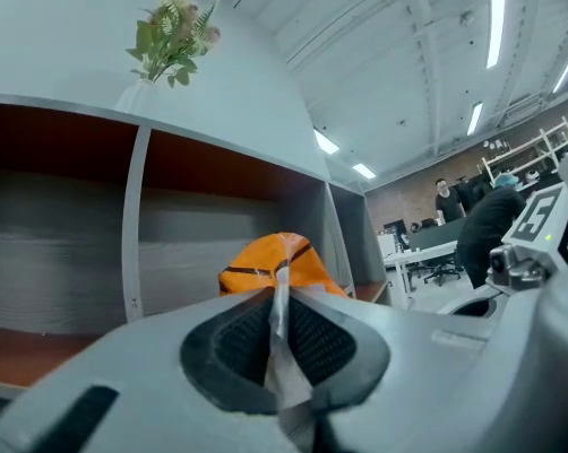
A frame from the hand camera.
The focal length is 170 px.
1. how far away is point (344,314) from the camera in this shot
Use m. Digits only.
0.071
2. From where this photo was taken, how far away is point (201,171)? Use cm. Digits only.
20.5
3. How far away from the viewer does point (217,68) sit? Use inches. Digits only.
14.4
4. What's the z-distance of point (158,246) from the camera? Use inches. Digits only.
8.1
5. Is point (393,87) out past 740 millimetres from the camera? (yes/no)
yes
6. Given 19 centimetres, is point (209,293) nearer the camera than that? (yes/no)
no
